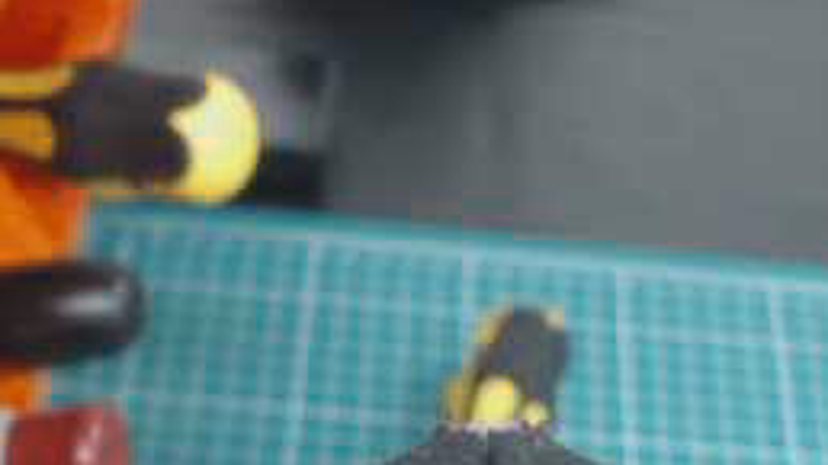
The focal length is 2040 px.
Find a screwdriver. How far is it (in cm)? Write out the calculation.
Pixel: (56, 312)
Opposite edges: (20, 267), (20, 363)
Span in the image = 363 - 267 = 96 px
Real span ≈ 1.7 cm
Distance from the camera = focal length · real span / span in the image = 2040 · 1.7 / 96 = 36.1 cm
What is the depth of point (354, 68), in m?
0.712
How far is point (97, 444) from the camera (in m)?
0.335
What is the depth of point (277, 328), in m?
0.608
